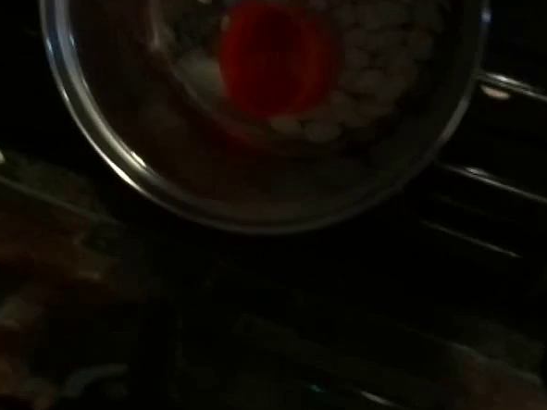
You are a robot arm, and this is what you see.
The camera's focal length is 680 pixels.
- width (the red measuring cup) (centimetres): 5.8
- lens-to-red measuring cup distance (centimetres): 32.5
